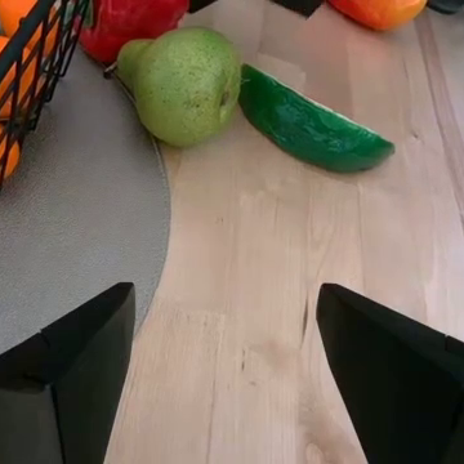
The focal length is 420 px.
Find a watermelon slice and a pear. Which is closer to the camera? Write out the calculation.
Watermelon slice: pixel (311, 123), depth ~ 31.5 cm
Pear: pixel (182, 84), depth ~ 25.8 cm
Comparison: 25.8 < 31.5
Closer: pear
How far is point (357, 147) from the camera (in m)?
0.322
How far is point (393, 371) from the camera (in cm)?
7.3
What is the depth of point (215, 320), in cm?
24.8
